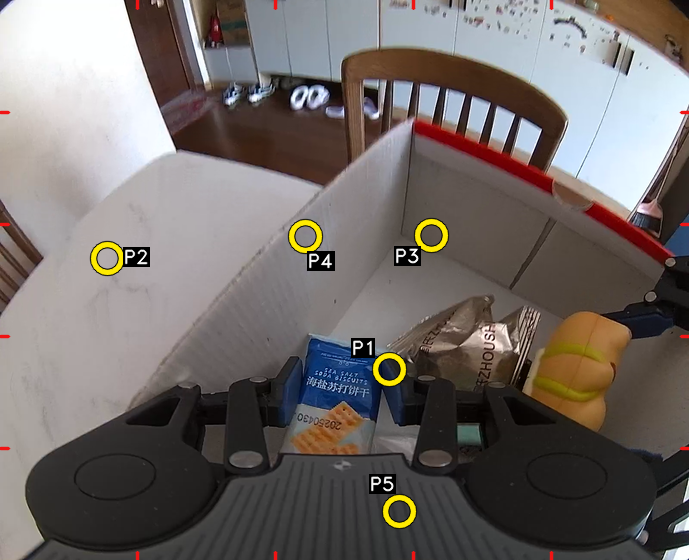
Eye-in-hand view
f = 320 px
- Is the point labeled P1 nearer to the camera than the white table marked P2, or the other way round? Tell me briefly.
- The point labeled P1, by the look of it.
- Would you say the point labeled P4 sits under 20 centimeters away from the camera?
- Yep
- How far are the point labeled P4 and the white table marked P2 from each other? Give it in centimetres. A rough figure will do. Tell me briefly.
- roughly 26 centimeters
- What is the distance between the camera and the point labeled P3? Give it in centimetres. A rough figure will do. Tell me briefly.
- Roughly 24 centimeters.
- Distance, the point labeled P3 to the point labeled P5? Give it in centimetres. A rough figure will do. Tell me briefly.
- Estimated: 22 centimeters.
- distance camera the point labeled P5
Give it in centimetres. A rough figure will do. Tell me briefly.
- It's about 4 centimeters away.
